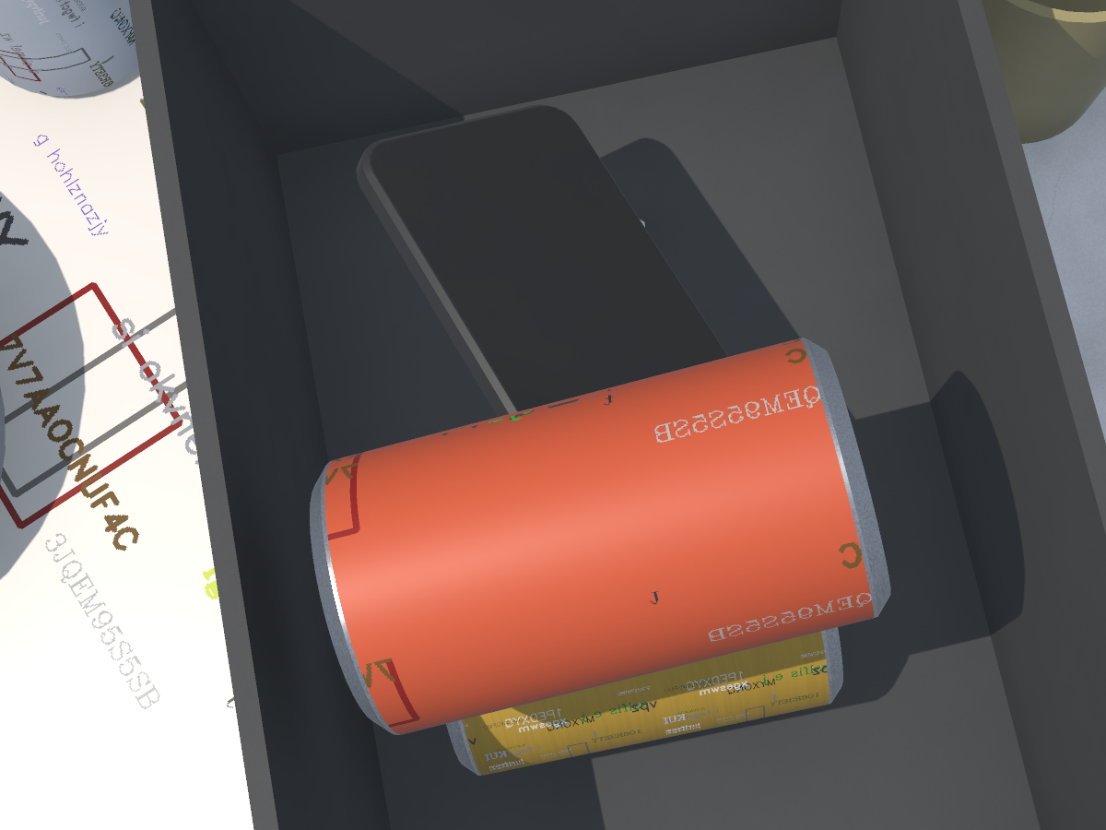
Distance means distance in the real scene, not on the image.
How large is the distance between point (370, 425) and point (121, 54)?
0.150 metres

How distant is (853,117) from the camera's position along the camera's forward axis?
626mm

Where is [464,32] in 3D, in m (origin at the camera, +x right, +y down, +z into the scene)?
(-0.027, -0.115, 0.580)

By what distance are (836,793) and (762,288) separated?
16.0 cm

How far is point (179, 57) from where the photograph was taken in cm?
49.2

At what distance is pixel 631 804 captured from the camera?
1.890 feet

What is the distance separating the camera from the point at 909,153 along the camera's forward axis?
1.809 feet

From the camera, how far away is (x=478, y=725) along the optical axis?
0.522 m

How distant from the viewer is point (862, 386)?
0.603 m

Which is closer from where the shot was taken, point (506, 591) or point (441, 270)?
point (506, 591)

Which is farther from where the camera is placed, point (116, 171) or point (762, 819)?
point (116, 171)

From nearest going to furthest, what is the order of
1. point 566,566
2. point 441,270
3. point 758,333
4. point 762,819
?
1. point 566,566
2. point 441,270
3. point 762,819
4. point 758,333

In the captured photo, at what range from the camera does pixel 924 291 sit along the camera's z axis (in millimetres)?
571

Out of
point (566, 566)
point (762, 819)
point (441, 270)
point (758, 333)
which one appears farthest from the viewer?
point (758, 333)

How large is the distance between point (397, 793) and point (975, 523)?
19.1 centimetres

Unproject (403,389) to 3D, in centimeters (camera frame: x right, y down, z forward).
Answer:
(-4.8, -0.8, 61.4)

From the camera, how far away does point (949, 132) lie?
492mm

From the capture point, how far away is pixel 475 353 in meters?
0.497

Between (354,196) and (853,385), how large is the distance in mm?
174

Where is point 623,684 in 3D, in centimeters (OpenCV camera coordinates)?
(1.9, 7.3, 52.0)

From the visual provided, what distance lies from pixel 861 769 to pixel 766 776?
0.028 m

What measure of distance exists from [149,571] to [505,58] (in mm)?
197
